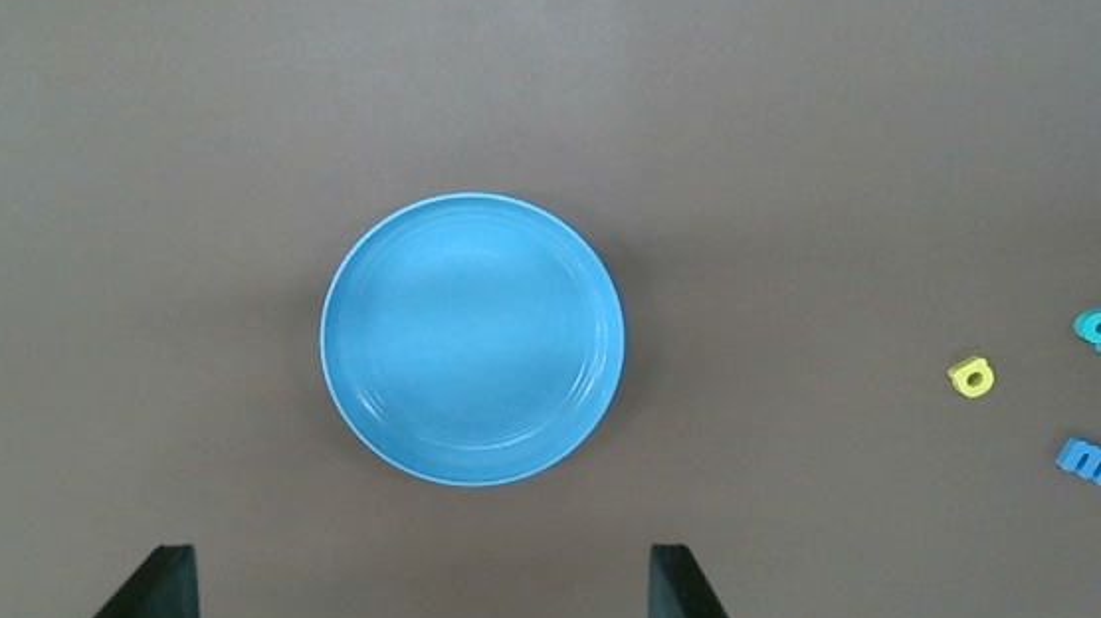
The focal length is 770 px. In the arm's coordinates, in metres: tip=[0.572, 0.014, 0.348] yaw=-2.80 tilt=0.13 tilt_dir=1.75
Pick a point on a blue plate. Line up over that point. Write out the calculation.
Blue plate: pixel (474, 331)
Going straight down, the gripper lands at: (468, 254)
Offset right in the image ≈ 0.003 m
Offset up in the image ≈ -0.053 m
Image right, in the arm's axes = (cos(yaw), sin(yaw)) = (cos(-2.80), sin(-2.80)) = (-0.942, -0.335)
Image up, in the arm's axes = (-sin(yaw), cos(yaw)) = (0.335, -0.942)
Move = offset right × image right + offset up × image up = 0.003 × (-0.942, -0.335) + (-0.053) × (0.335, -0.942) = (-0.021, 0.049) m
Goal = tip + move = (0.572, 0.014) + (-0.021, 0.049) = (0.551, 0.063) m
Length of the move = √((-0.021)² + 0.049²) = 0.053 m
Lined up already (within 0.02 m)? 0.053 ≥ 0.02, so no
